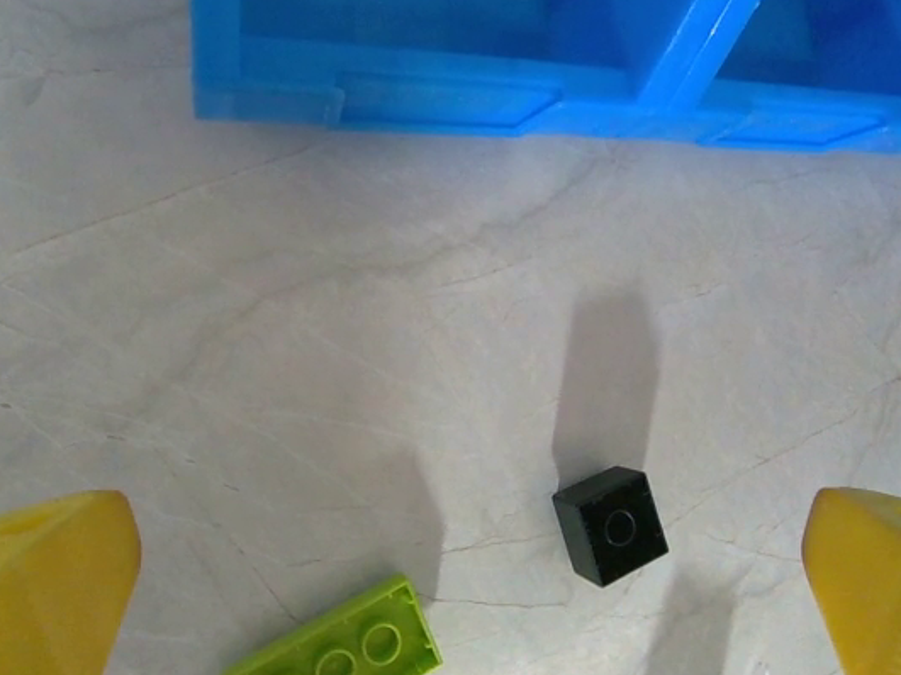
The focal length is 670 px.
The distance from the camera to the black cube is 240mm.
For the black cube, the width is 35mm.
